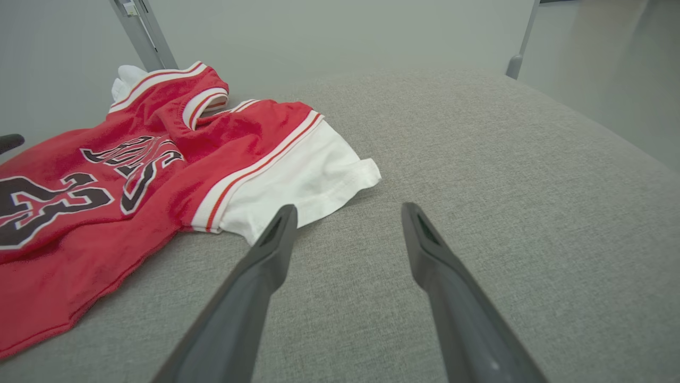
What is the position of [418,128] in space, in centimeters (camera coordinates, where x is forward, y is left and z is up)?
(27.4, -8.4, 6.5)

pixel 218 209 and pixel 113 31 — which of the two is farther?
pixel 113 31

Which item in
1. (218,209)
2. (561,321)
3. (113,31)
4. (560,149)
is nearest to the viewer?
(561,321)

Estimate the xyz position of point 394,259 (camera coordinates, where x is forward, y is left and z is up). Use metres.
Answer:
(0.172, -0.037, -0.045)

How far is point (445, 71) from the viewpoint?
40.2 cm

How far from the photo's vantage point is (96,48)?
0.577m

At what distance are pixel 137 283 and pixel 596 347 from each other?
0.910ft

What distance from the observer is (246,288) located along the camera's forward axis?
71 millimetres

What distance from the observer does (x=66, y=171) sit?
25.8 cm

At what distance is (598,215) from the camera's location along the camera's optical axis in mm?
185

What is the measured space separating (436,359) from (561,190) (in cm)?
16.7

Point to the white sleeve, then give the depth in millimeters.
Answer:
[303, 176], 195 millimeters

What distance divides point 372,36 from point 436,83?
41.6 cm

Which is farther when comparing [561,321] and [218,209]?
[218,209]

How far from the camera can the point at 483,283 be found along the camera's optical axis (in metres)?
0.159

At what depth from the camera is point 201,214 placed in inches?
7.40

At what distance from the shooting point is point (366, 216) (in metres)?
0.197

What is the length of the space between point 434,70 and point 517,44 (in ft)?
1.953
